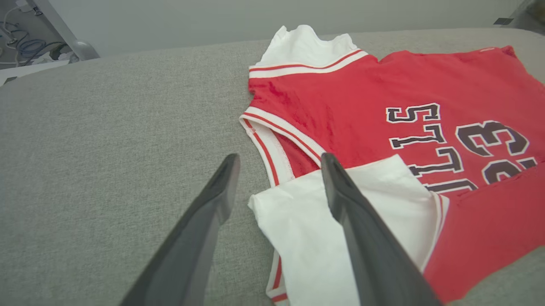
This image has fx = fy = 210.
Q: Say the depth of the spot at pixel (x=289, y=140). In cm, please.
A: It's about 20.2 cm away.
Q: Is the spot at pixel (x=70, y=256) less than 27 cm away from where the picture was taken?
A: Yep.
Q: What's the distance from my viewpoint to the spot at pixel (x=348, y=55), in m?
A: I'd estimate 0.270 m.
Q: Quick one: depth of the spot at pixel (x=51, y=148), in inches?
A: Around 7.7 in.
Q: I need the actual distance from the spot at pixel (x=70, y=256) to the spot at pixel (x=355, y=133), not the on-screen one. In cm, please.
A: It's about 26.4 cm.
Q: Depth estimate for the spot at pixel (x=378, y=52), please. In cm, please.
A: I'd estimate 30.1 cm.
